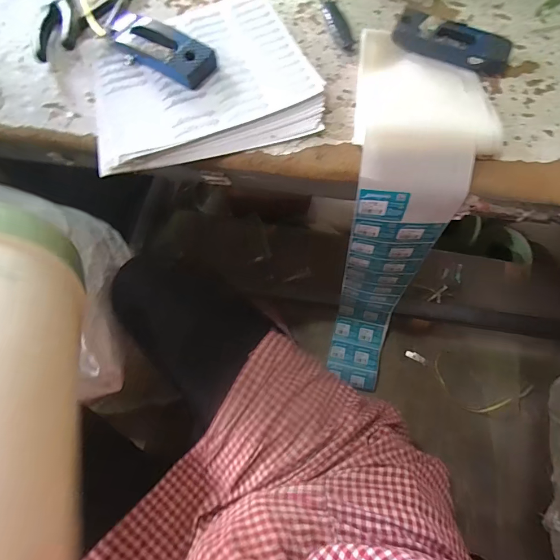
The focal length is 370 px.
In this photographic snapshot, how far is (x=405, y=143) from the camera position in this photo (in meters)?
0.37

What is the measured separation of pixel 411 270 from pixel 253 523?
0.40 m

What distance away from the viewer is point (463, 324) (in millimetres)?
891

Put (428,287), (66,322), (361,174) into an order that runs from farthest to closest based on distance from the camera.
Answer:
(428,287), (361,174), (66,322)

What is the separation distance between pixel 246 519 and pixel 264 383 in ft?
0.43

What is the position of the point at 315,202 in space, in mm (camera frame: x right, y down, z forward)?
(116, -249, 1155)

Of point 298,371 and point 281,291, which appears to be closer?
point 298,371

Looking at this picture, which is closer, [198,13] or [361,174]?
[361,174]

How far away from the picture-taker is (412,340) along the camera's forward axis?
88.6 cm

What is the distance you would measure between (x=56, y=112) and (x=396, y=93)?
1.280ft

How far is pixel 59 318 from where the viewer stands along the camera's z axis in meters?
0.34

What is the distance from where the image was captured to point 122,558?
0.39 metres

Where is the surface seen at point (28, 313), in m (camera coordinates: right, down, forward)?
(-0.212, 0.027, 0.324)

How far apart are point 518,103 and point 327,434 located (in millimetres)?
435

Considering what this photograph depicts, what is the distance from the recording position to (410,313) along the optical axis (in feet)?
2.95

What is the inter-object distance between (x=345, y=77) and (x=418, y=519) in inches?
19.28

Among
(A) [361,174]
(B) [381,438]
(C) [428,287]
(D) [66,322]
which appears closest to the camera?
(D) [66,322]

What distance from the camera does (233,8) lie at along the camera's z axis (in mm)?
462

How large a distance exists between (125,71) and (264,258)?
568 mm

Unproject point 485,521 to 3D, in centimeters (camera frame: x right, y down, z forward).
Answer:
(42.8, 49.9, 76.1)

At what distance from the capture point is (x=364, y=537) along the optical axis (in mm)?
357

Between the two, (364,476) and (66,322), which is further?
(364,476)

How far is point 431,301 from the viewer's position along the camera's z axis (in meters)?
0.90
